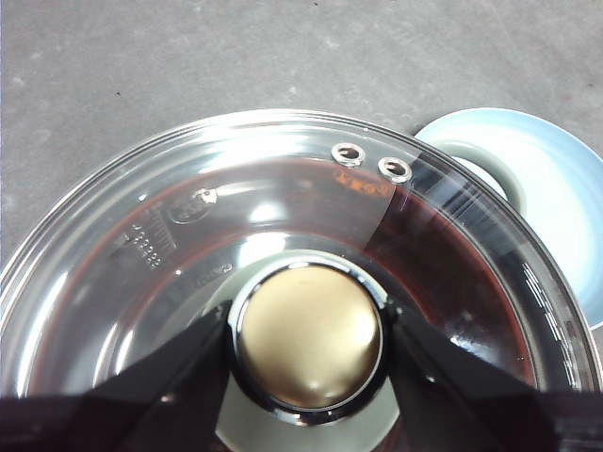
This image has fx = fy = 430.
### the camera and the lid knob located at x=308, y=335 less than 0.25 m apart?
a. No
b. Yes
b.

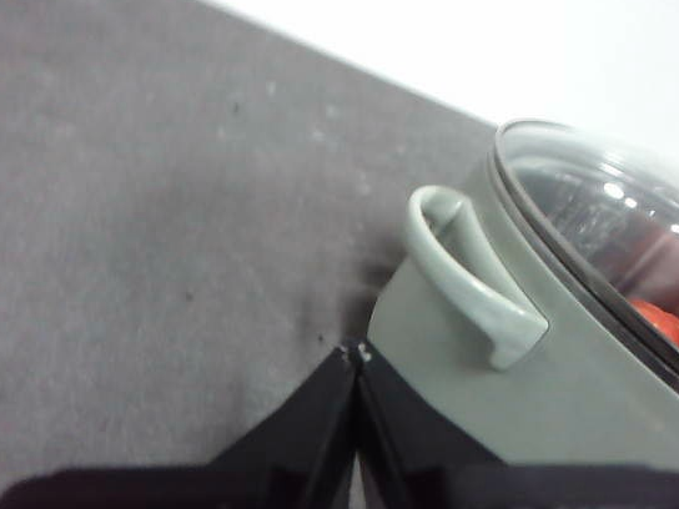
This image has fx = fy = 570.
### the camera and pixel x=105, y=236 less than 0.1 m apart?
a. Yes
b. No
b.

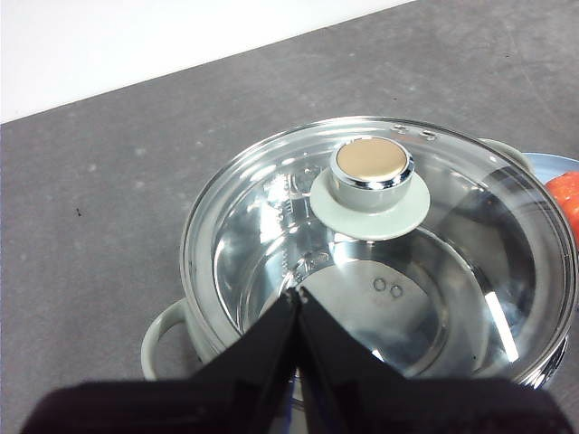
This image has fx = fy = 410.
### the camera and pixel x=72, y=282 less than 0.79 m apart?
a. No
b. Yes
b.

